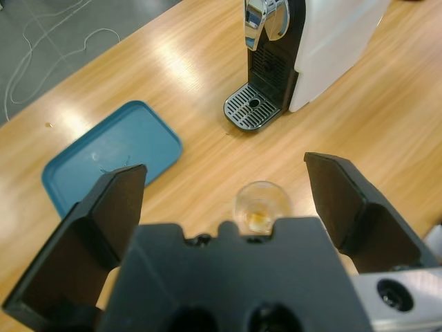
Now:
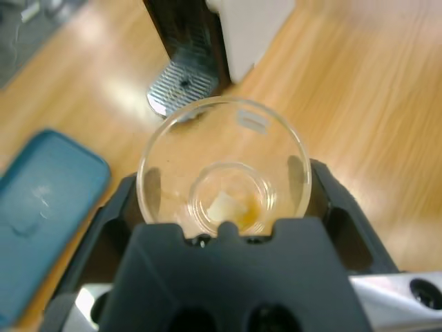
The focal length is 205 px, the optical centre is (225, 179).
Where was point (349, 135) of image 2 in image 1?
hidden
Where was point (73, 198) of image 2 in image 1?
[151, 160]
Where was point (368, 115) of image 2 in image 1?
[378, 169]
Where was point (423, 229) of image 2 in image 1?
hidden
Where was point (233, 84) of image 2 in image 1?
[287, 113]
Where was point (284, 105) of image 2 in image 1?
[321, 142]
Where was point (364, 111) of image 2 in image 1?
[377, 165]
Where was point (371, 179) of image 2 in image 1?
hidden
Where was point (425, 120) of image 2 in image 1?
[417, 186]
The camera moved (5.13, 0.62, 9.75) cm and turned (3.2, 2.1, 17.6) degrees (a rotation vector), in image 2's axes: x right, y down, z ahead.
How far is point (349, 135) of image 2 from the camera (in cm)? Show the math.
In image 1: hidden, so can't triangulate
Estimated depth ~ 23.8 cm
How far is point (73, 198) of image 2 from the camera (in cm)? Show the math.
In image 1: (151, 160)
Lens distortion: small
With the camera's turn undone = (151, 160) rotated by (-3.2, -2.1, -17.6) degrees = (142, 196)
Parallax in x = 142 - 73 = 69 px
Pixels from centre = 142 - 225 = -83 px
Depth = (focal length * move right - pixels from centre * move ahead) / parallax = (205 * 5.13 - (-83) * 9.75) / 69 = (1051.65 - (-809.25)) / 69 = 1860.9 / 69 = 27.0 cm
